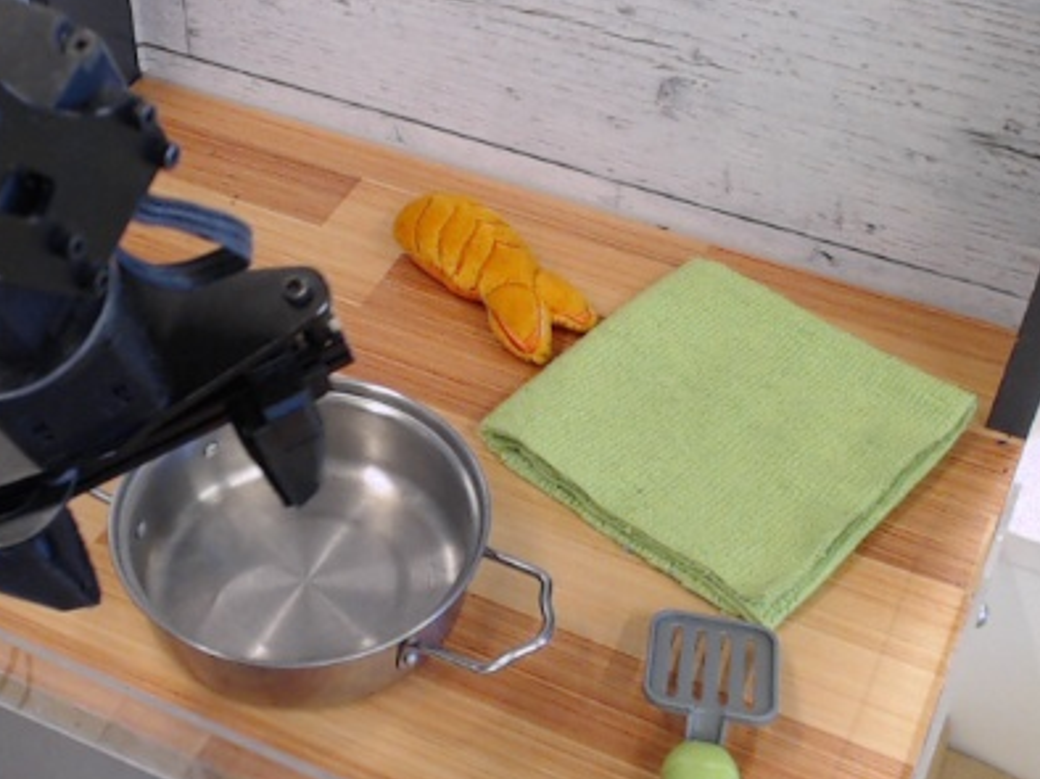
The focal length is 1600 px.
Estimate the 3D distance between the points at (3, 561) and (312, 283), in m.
0.084
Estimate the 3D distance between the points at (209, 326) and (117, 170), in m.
0.066
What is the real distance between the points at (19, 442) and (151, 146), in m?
0.067
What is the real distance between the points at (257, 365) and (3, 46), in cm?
9.3
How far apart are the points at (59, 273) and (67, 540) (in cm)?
12.9
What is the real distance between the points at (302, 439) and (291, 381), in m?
0.017
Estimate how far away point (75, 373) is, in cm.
26.8
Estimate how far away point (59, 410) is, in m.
0.291
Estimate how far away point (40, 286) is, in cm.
24.2
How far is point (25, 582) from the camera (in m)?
0.336
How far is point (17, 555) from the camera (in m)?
0.325
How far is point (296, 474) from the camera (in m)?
0.350
